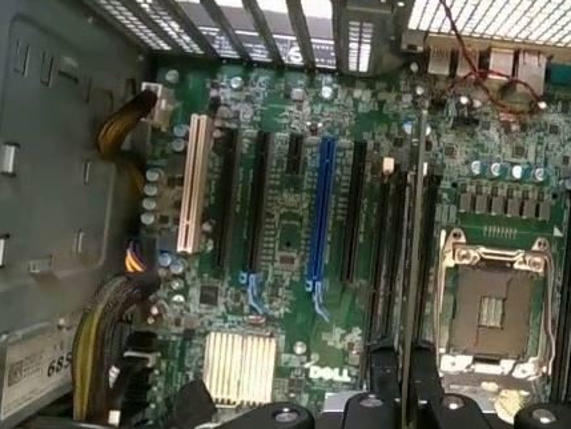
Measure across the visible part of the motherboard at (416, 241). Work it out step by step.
Physical size ≈ 26.9 cm
Opposite edges: (139, 241), (566, 241)
Size in the image = 566 - 139 = 427 px
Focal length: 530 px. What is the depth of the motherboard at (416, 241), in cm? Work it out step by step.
Depth = focal length × physical size / size in the image = 530 × 26.9 / 427 = 33.4 cm
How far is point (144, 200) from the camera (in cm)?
32.7
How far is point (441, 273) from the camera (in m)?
0.34
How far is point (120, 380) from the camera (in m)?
0.30
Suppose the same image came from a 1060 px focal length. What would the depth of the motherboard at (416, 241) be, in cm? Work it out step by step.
Depth = focal length × physical size / size in the image = 1060 × 26.9 / 427 = 66.8 cm
